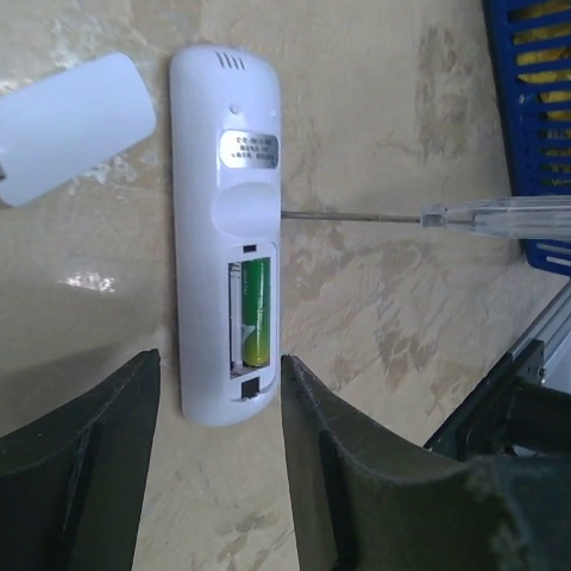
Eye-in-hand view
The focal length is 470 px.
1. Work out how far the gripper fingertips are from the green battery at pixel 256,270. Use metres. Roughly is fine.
About 0.04 m.
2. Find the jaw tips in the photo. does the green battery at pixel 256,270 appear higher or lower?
Higher.
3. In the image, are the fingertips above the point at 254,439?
Yes.
